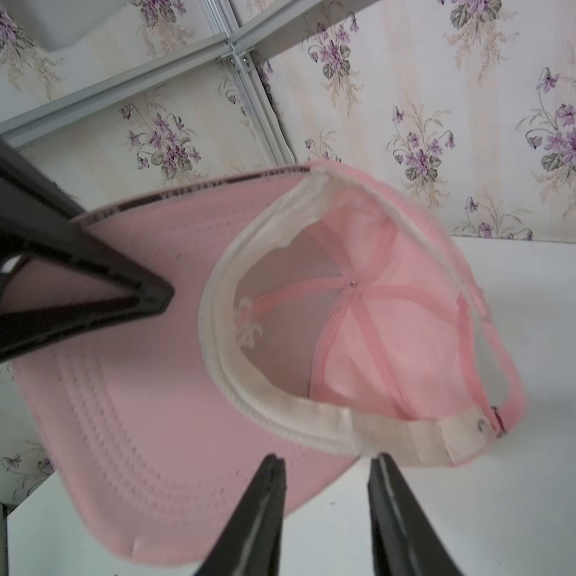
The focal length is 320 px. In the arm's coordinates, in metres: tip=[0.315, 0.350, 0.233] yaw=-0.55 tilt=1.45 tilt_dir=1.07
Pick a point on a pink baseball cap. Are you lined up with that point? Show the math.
Pink baseball cap: pixel (146, 414)
Where the gripper would land if lowered straight down: below the image
Error right in the image ≈ -0.100 m
Error up in the image ≈ 0.051 m
Image right, in the arm's axes = (cos(yaw), sin(yaw)) = (cos(-0.55), sin(-0.55)) = (0.853, -0.523)
Image up, in the arm's axes = (-sin(yaw), cos(yaw)) = (0.523, 0.853)
Move = error right × image right + error up × image up = -0.100 × (0.853, -0.523) + 0.051 × (0.523, 0.853) = (-0.059, 0.096) m
New position = tip + move = (0.315, 0.350) + (-0.059, 0.096) = (0.256, 0.446) m
Distance to move = √((-0.059)² + 0.096²) = 0.113 m
Lined up (within 0.02 m)? 0.113 ≥ 0.02, so no
